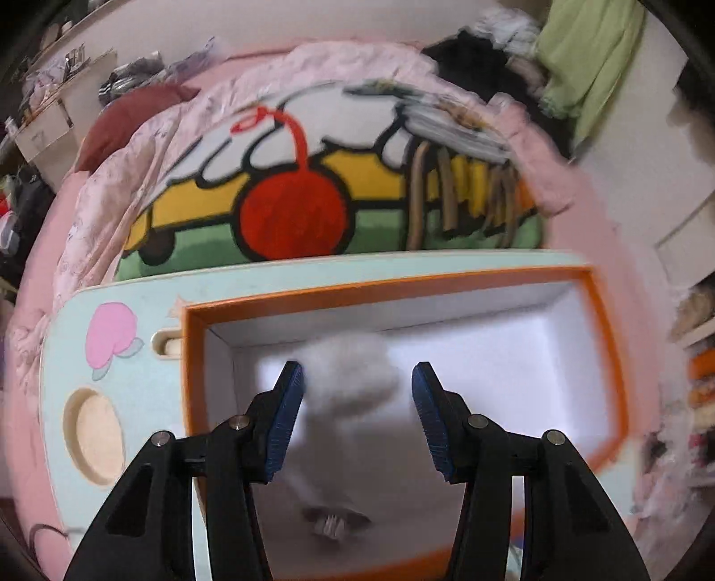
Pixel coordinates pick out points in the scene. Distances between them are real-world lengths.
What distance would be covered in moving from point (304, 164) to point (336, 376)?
0.434ft

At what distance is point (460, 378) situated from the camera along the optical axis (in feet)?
0.537

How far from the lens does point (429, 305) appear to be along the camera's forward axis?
0.142 m

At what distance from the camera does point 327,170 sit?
0.162m

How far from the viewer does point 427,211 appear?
18.1cm

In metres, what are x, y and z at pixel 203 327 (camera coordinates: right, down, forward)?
(-0.065, 0.012, 0.104)

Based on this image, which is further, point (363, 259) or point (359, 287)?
point (363, 259)

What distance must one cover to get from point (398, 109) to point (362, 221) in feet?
0.330

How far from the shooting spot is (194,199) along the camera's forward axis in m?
0.158

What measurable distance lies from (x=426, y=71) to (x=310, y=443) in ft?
2.756

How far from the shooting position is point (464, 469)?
60 mm

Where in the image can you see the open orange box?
(599, 304)

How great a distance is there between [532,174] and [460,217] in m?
0.456

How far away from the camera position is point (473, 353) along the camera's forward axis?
0.562 ft

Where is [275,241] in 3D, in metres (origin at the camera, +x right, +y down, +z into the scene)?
(-0.053, -0.038, 0.172)

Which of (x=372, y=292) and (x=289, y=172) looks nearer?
(x=372, y=292)

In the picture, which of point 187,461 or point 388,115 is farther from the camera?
point 388,115

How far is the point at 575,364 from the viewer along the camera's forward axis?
0.513 feet
